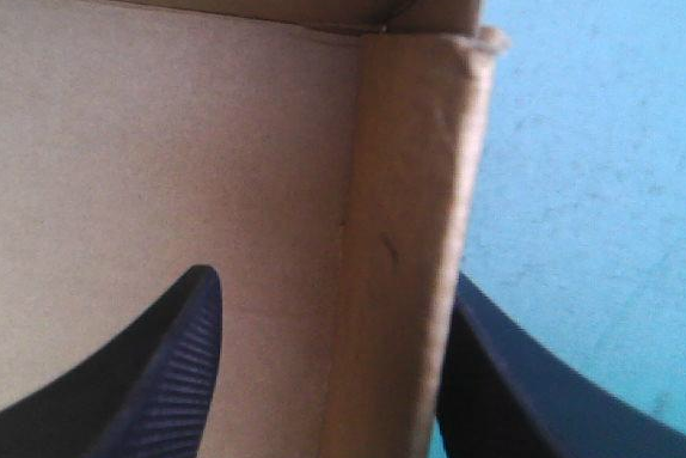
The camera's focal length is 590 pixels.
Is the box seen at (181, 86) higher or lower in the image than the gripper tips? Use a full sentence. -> The box seen at (181, 86) is higher in the image.
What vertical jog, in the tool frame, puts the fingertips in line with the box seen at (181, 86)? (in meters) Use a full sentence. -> In the end effector's frame, the vertical correction needed to align with the box seen at (181, 86) is 0.028 meters up.
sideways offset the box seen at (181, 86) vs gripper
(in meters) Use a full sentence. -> The sideways correction needed to align the end effector with the box seen at (181, 86) is 0.045 meters to the left.
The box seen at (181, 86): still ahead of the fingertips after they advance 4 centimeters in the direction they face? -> yes
